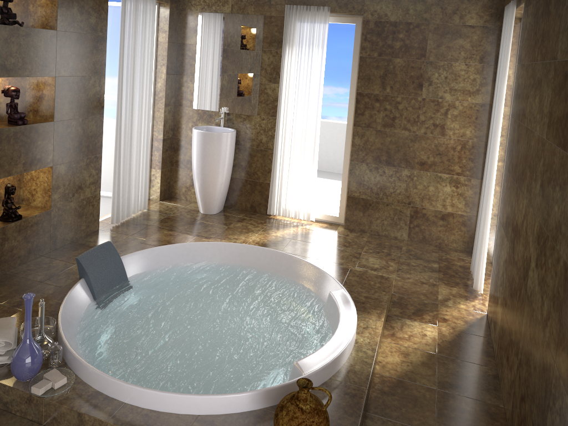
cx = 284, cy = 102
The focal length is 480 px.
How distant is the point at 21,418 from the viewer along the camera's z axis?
216cm

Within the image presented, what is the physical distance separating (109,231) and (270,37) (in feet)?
8.09

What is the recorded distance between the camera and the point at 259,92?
5.14 metres

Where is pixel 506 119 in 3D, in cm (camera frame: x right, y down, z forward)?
(196, 15, 422)

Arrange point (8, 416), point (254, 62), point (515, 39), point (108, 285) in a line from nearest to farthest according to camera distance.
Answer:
point (8, 416) → point (108, 285) → point (515, 39) → point (254, 62)

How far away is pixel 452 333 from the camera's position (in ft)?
10.3

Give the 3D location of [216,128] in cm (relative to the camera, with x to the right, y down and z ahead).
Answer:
(-75, 29, 527)

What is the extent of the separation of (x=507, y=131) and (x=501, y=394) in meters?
2.25

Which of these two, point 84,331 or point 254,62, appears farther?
point 254,62

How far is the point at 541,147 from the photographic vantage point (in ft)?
7.41

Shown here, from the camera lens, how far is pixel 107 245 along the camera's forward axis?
3.34m

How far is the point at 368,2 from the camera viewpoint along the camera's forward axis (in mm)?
4725

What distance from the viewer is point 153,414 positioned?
6.84 feet

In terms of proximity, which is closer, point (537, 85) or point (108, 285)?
point (537, 85)

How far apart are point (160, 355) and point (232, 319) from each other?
0.53m

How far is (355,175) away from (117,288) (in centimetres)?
253

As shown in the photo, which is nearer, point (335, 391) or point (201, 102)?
point (335, 391)

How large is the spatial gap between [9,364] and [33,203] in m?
1.78

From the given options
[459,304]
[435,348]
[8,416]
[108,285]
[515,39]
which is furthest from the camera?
[515,39]

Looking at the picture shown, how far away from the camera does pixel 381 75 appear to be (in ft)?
15.5

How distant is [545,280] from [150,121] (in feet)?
13.0

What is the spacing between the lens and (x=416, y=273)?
4.01 meters

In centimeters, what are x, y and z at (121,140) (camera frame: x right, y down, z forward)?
(-154, 35, 452)
